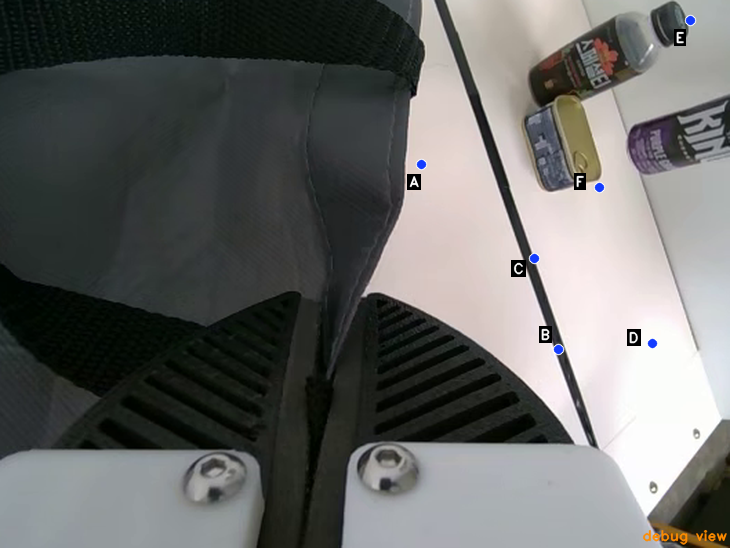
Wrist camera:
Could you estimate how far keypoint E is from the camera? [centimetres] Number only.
66.6
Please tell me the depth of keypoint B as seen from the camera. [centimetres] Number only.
58.1
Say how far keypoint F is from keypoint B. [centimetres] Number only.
24.0
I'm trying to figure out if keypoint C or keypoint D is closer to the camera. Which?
keypoint C
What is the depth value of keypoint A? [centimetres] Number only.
51.0
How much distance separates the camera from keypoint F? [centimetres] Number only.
68.7
